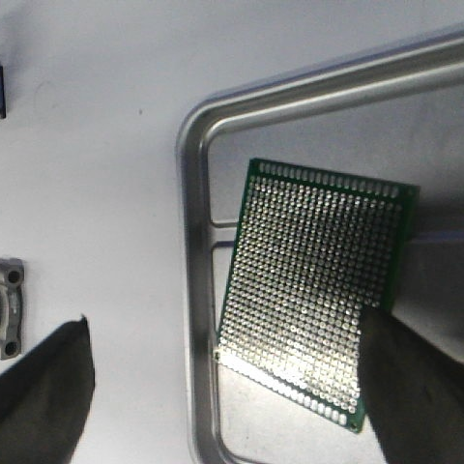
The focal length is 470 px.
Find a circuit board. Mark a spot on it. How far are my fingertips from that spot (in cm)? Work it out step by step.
Where the fingertips would meet: at (227, 351), depth ≈ 11.7 cm
Circuit board: at (322, 234), depth ≈ 15.8 cm
Ahead = object depth − fingertip depth = 15.8 − 11.7 = 4.1 cm
Right of the fingertips ≈ 3.2 cm
Down from the fingertips ≈ -2.7 cm
Straight-line distance = √(ahead² + right² + down²) = √(4.1² + 3.2² + (-2.7)²) = 5.9 cm
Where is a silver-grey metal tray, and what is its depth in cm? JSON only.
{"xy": [429, 115], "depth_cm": 14.2}
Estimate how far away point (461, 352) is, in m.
0.14
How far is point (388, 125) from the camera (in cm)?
14.9
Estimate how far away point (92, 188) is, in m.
0.24
